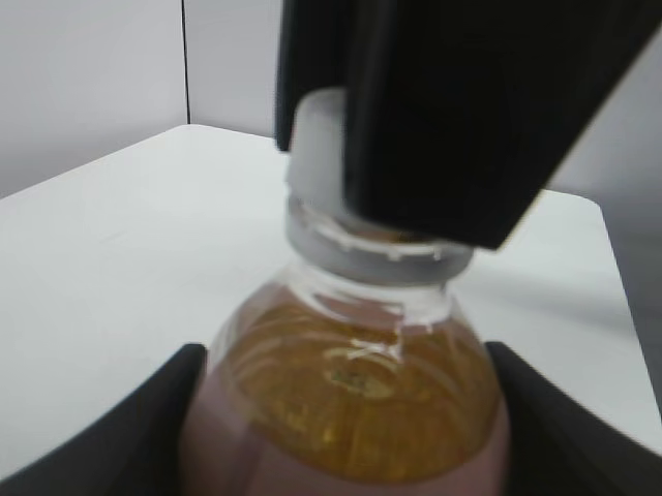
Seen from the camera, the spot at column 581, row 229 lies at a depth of 20.6 inches.
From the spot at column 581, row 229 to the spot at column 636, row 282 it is 7.0 inches.
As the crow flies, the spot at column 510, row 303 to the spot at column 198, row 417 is 13.5 inches.
